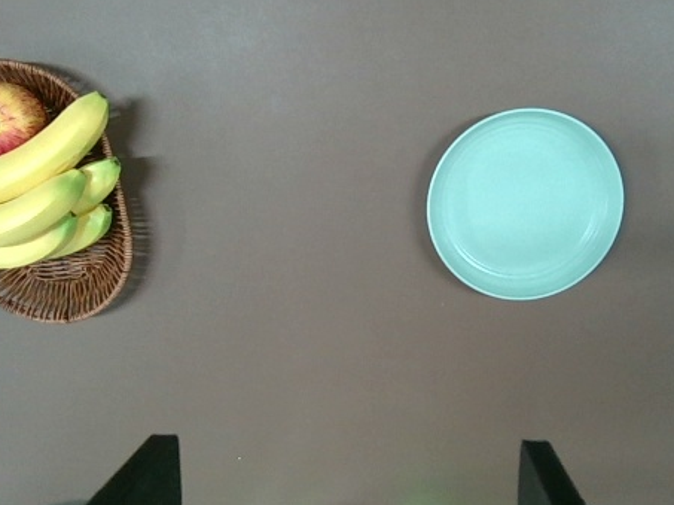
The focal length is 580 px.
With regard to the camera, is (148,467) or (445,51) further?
(445,51)

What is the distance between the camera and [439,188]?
588 millimetres

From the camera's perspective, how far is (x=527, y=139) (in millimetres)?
571

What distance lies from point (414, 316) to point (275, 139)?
245 mm

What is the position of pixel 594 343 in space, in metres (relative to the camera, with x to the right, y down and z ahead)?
(0.291, 0.103, 0.627)

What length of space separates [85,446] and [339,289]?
393 mm

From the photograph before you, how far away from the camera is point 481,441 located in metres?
0.679

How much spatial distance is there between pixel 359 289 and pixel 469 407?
0.194 m

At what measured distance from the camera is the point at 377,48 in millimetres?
573

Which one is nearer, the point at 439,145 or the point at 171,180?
the point at 439,145

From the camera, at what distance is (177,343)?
695mm

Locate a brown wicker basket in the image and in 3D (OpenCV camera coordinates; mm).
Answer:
(57, 291), at (-317, 44, 682)

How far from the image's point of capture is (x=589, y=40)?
543 millimetres

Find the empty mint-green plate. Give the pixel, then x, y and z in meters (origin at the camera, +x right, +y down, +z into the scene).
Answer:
(525, 203), at (0.198, -0.052, 0.590)

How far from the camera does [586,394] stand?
64.4cm

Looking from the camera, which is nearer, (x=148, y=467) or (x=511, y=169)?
(x=148, y=467)

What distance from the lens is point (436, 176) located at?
1.889 feet

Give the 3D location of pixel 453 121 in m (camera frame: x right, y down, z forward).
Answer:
(0.119, -0.134, 0.583)

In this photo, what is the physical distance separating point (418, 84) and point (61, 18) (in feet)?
1.204
